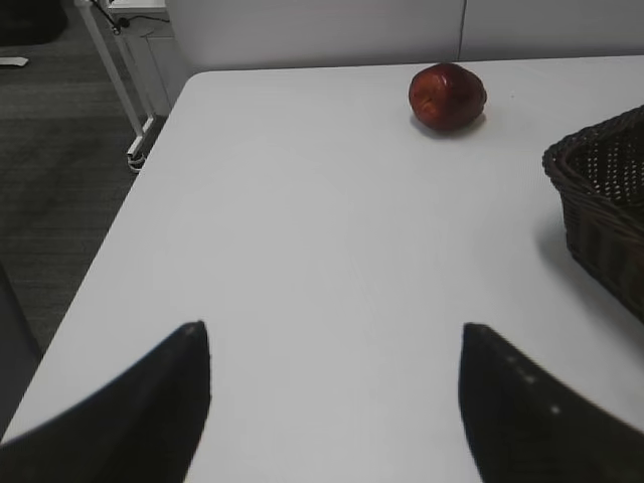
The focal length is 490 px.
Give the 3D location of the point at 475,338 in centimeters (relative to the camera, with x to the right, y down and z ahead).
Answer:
(3.3, 2.4, 10.8)

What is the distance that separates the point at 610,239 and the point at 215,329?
31.4 cm

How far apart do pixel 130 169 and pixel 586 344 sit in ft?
5.22

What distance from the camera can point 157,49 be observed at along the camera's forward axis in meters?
1.50

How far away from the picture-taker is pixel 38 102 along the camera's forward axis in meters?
2.04

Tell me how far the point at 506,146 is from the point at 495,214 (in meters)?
0.11

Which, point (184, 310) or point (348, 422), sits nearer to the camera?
point (348, 422)

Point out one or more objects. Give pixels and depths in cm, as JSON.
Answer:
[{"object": "dark red apple", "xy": [447, 98], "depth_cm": 53.2}, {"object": "basket", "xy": [604, 200], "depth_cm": 35.4}]

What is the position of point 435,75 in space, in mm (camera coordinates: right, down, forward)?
(119, -164, 537)

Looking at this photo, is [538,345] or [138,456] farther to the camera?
[538,345]

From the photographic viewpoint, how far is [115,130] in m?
1.86

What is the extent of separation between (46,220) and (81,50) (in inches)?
45.17

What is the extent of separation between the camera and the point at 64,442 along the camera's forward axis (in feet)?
0.23

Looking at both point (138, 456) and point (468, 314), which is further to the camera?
point (468, 314)

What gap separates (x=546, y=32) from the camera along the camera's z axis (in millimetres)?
660

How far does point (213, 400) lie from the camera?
1.231 ft

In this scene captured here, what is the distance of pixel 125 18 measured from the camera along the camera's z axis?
1.16 meters

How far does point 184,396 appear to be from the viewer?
0.10m
